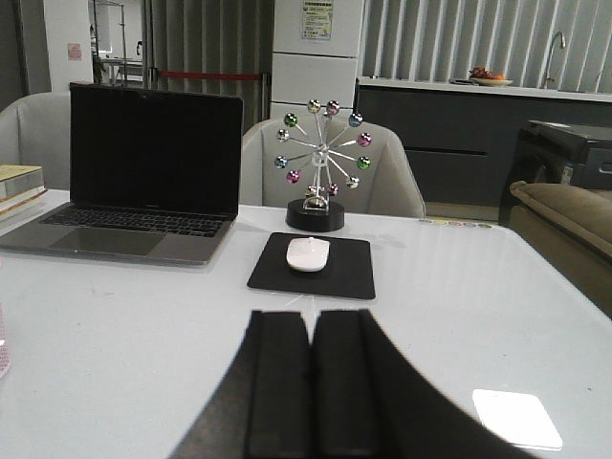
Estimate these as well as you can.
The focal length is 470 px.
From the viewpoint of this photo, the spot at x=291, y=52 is 327.4 cm away.
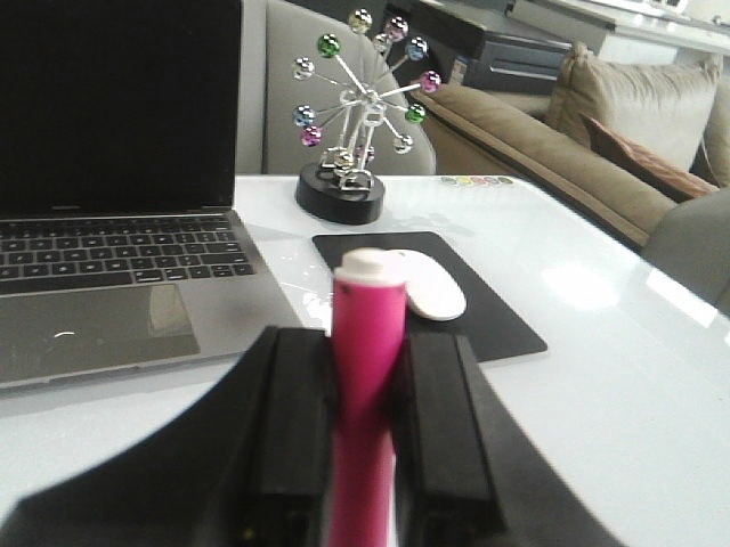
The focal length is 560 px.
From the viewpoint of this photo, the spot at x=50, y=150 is 48.4 cm away.
